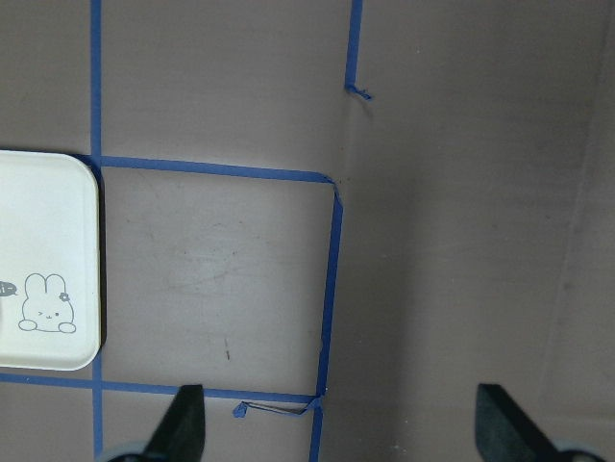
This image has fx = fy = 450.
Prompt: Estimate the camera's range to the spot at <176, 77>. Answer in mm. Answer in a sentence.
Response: From the lens, the spot at <176, 77> is about 423mm away.

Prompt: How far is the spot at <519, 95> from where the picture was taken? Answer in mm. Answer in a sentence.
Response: The spot at <519, 95> appears at a camera distance of 428mm.

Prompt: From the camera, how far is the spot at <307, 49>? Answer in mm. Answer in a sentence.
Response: The camera's distance to the spot at <307, 49> comes out to 419mm.

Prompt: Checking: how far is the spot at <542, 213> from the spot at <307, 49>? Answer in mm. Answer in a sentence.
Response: The vector from the spot at <542, 213> to the spot at <307, 49> has a length of 283mm.

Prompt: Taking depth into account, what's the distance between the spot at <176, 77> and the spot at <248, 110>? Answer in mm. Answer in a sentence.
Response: From the spot at <176, 77> to the spot at <248, 110> it is 74mm.

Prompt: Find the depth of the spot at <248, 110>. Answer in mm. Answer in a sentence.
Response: Along the camera's viewing axis, the spot at <248, 110> is 429mm out.

